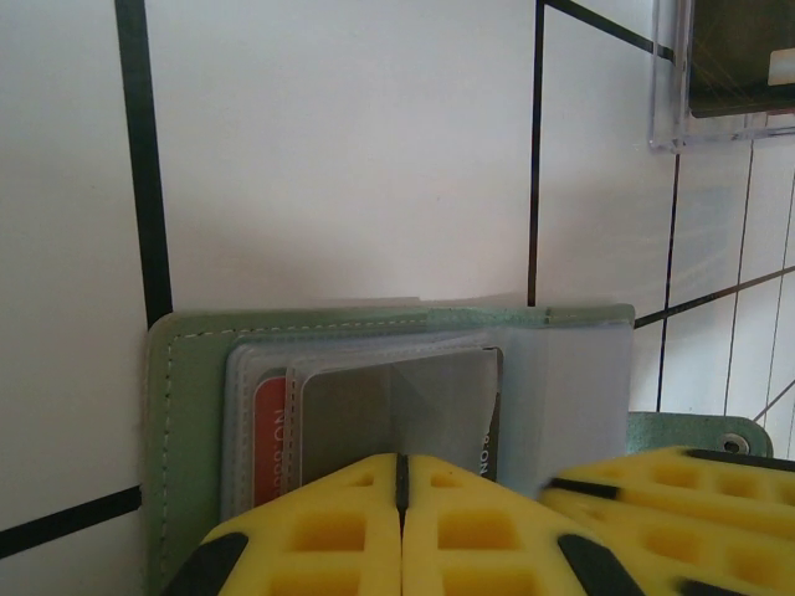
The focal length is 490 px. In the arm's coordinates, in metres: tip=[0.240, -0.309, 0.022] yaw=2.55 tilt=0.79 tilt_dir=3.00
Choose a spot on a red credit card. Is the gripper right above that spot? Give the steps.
Red credit card: at (268, 397)
Where the gripper would land: (352, 452)
Gap right in the picture ≈ -0.023 m
Gap up in the picture ≈ 0.020 m
Picture right, in the arm's axes = (cos(yaw), sin(yaw)) = (cos(2.55), sin(2.55)) = (-0.830, 0.558)
Picture up, in the arm's axes = (-sin(yaw), cos(yaw)) = (-0.558, -0.830)
Move = gap right × picture right + gap up × picture up = -0.023 × (-0.830, 0.558) + 0.020 × (-0.558, -0.830) = (0.008, -0.029) m
Goal = tip + move = (0.240, -0.309) + (0.008, -0.029) = (0.248, -0.338) m
Length of the move = √(0.008² + (-0.029)²) = 0.030 m
Lined up (within 0.02 m)? 0.030 ≥ 0.02, so no
